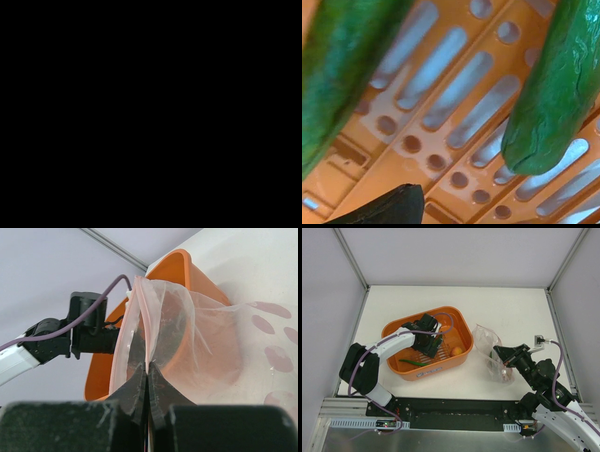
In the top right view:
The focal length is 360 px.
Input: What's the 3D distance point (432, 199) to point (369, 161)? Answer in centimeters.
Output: 3.9cm
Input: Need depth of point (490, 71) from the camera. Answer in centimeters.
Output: 16.2cm
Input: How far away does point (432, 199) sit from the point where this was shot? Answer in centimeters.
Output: 19.7cm
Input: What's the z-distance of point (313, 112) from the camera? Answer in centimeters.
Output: 16.6cm
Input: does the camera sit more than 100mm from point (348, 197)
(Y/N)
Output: Y
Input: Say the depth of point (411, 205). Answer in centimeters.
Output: 13.8cm
